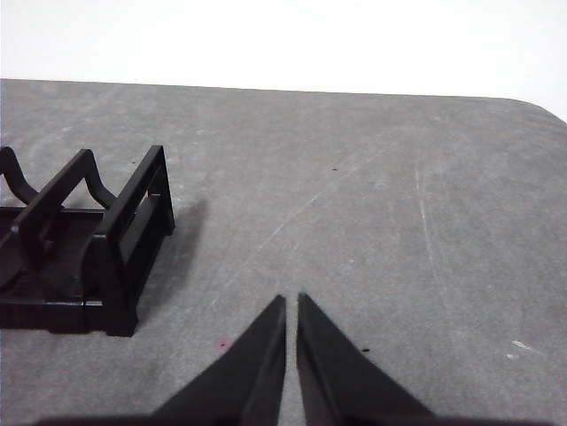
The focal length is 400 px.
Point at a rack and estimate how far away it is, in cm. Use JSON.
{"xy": [97, 254], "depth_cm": 21.8}
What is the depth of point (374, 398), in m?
0.069
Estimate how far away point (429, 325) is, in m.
0.272
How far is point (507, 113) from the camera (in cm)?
65.0
